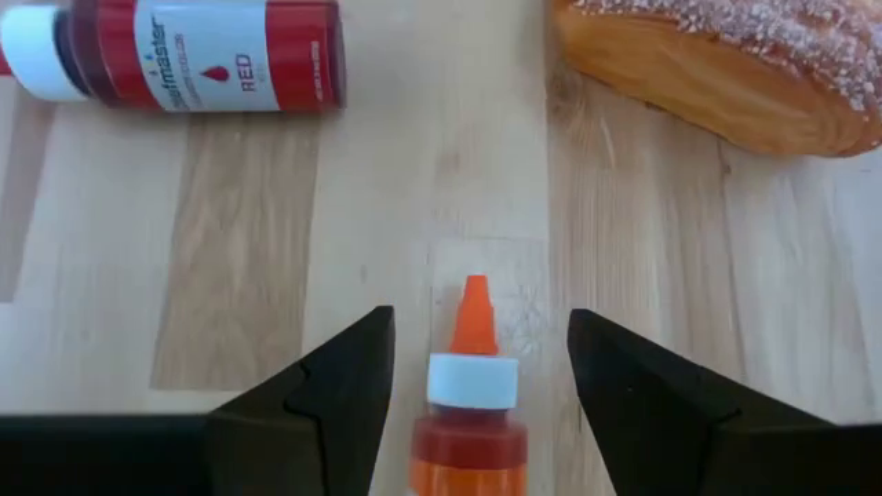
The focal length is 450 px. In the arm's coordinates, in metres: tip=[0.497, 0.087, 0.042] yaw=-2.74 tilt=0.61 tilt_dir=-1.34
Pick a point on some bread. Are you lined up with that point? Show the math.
Bread: pixel (717, 69)
Going straight down, the gripper lands at: (464, 333)
Error right in the picture ≈ 0.084 m
Error up in the picture ≈ 0.088 m
Picture right, in the arm's axes = (cos(yaw), sin(yaw)) = (cos(-2.74), sin(-2.74)) = (-0.920, -0.391)
Picture up, in the arm's axes = (-sin(yaw), cos(yaw)) = (0.391, -0.920)
Move = error right · picture right + error up · picture up = 0.084 · (-0.920, -0.391) + 0.088 · (0.391, -0.920) = (-0.043, -0.114) m
Goal = tip + move = (0.497, 0.087) + (-0.043, -0.114) = (0.454, -0.027) m
Length of the move = √((-0.043)² + (-0.114)²) = 0.122 m
Lined up (within 0.02 m)? 0.122 ≥ 0.02, so no
